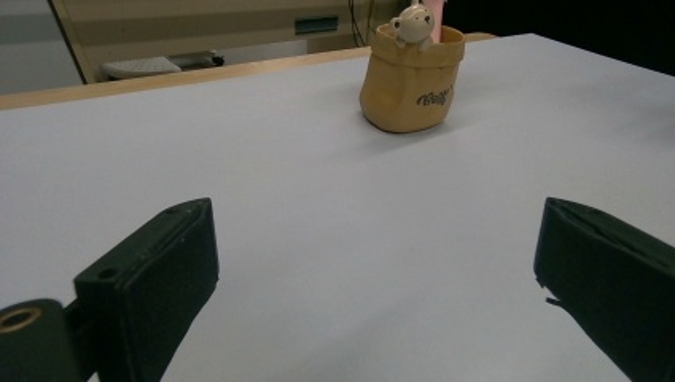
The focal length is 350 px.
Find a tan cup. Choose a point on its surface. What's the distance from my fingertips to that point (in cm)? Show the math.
Where the fingertips would meet: at (367, 213), depth ≈ 11.4 cm
Tan cup: at (408, 83), depth ≈ 28.0 cm
Forward = object depth - fingertip depth = 28.0 - 11.4 = 16.6 cm
Right of the fingertips ≈ 4.8 cm
Down from the fingertips ≈ -9.5 cm
Straight-line distance = sqrt(forward^2 + right^2 + down^2) = sqrt(16.6^2 + 4.8^2 + (-9.5)^2) = 19.7 cm
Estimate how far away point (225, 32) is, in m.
1.37
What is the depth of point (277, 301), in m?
0.17
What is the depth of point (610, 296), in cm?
6.7
